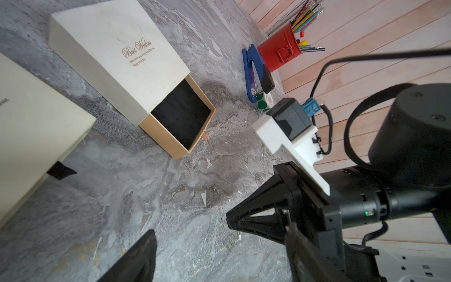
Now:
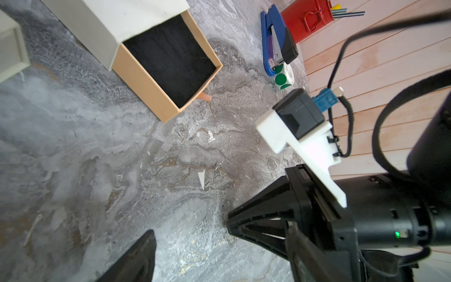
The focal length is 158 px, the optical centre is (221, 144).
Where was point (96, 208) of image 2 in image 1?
[134, 229]
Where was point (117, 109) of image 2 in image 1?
[142, 154]
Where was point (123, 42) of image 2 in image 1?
[151, 112]
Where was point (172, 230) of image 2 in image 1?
[185, 241]
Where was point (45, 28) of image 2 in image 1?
[94, 104]
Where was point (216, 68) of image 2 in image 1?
[211, 111]
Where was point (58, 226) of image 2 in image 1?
[112, 244]
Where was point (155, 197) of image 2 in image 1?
[172, 217]
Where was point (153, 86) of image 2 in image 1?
[169, 137]
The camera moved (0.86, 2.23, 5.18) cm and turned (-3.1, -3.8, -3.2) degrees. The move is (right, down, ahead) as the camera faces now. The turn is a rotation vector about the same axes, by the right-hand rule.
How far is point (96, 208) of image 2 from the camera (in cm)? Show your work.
Same point in image 1: (134, 229)
Lens distortion: small, but non-square pixels can throw off triangulation
Depth ≈ 10.8 cm
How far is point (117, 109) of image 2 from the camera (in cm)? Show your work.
Same point in image 1: (142, 154)
Lens distortion: small
With the camera's turn undone = (142, 154) rotated by (3.1, 3.8, 3.2) degrees = (155, 141)
Parallax in x = 155 − 117 = 38 px
Pixels from centre = 155 − 221 = -66 px
Depth = (focal length × move right − pixels from centre × move ahead) ÷ parallax = (158 × 0.86 − (-66) × 5.18) ÷ 38 = (135.88 − (-341.88)) ÷ 38 = 477.76 ÷ 38 = 12.6 cm
